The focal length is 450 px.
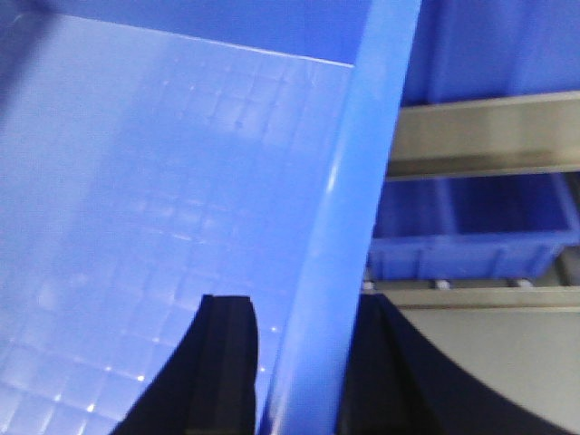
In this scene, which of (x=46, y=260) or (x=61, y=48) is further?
(x=61, y=48)

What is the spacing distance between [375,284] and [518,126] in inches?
22.87

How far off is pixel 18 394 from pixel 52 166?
5.67 inches

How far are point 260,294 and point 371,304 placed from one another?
0.544 ft

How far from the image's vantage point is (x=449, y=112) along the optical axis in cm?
39.8

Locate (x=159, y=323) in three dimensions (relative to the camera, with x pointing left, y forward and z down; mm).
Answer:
(72, 246, 67)

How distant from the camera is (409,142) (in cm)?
43.0

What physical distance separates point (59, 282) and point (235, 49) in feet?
0.633

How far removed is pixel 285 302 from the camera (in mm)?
282

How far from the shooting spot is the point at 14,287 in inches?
10.35

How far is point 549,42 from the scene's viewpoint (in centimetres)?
33.6

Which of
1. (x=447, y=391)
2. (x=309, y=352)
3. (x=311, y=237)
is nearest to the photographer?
(x=447, y=391)

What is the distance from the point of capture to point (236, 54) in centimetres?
32.0

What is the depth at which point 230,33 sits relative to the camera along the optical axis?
0.320 metres

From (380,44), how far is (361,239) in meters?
0.080

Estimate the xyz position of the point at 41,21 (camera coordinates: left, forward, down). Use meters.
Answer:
(0.202, 0.363, -0.146)

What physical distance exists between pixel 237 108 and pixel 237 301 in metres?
0.211

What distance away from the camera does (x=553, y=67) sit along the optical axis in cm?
35.6

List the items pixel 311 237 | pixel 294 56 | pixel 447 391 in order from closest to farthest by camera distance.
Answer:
pixel 447 391
pixel 311 237
pixel 294 56

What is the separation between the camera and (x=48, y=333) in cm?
25.0

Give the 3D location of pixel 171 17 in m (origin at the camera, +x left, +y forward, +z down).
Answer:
(0.088, 0.332, -0.136)

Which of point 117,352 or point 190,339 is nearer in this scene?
point 190,339
